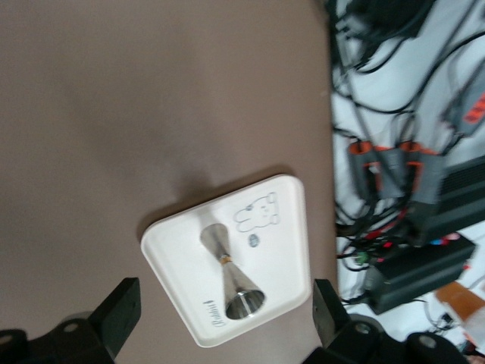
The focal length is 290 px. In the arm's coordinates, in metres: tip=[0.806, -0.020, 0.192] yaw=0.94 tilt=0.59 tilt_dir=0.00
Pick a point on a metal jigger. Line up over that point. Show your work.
Metal jigger: pixel (245, 297)
Going straight down, the gripper lands at: (168, 156)
Gap right in the image ≈ 0.042 m
Gap up in the image ≈ -0.123 m
Image right, in the arm's axes = (cos(yaw), sin(yaw)) = (cos(0.94), sin(0.94)) = (0.590, 0.808)
Image up, in the arm's axes = (-sin(yaw), cos(yaw)) = (-0.808, 0.590)
Move = gap right × image right + gap up × image up = 0.042 × (0.590, 0.808) + (-0.123) × (-0.808, 0.590) = (0.124, -0.039) m
Target = tip + move = (0.806, -0.020) + (0.124, -0.039) = (0.930, -0.059) m
Distance to move = √(0.124² + (-0.039)²) = 0.130 m
Lined up before the move (within 0.02 m)? 0.130 ≥ 0.02, so no
